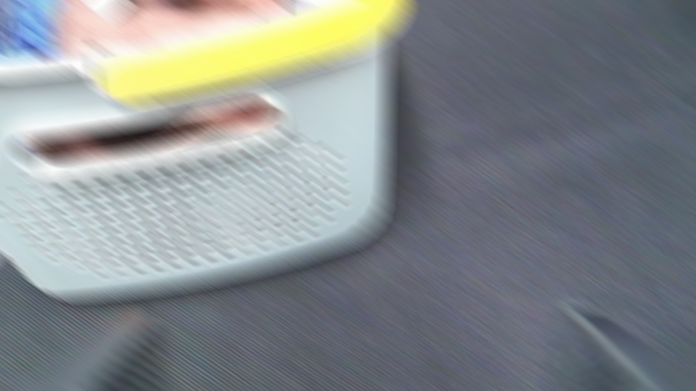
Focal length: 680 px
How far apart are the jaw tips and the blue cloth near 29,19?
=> 17.7 in
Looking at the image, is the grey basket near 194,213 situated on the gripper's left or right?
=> Left
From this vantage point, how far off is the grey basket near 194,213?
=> 14.5 in
